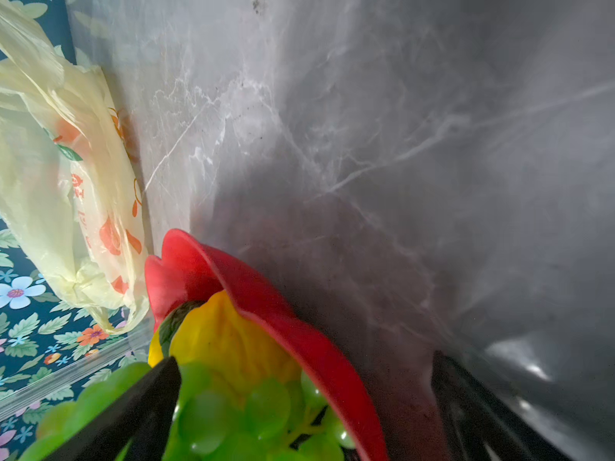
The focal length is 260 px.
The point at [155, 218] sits 12.4 in from the camera.
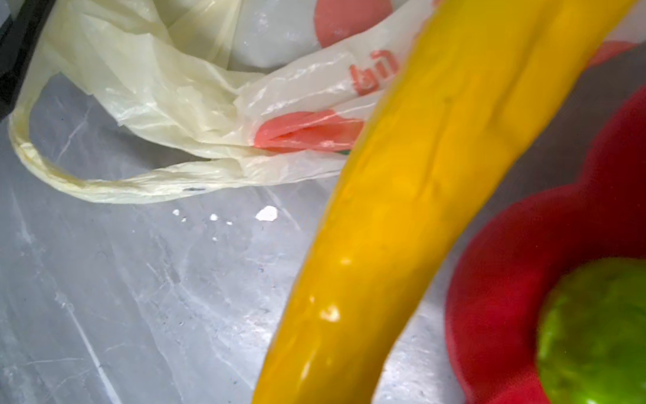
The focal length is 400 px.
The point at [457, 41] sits 2.5 in from the camera.
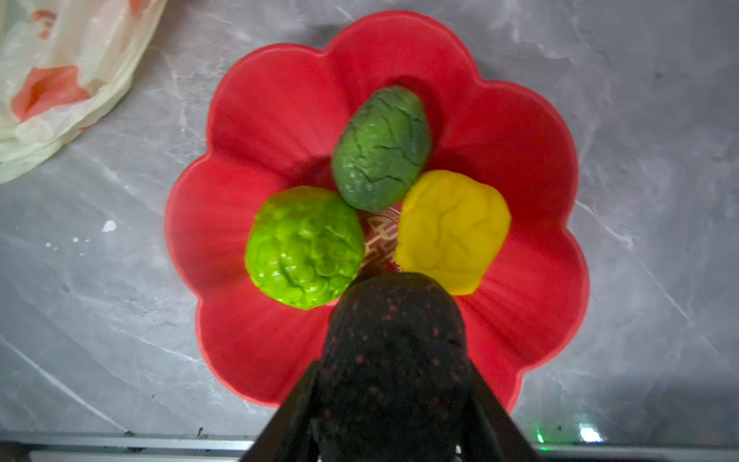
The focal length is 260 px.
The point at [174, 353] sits 9.2 in from the camera.
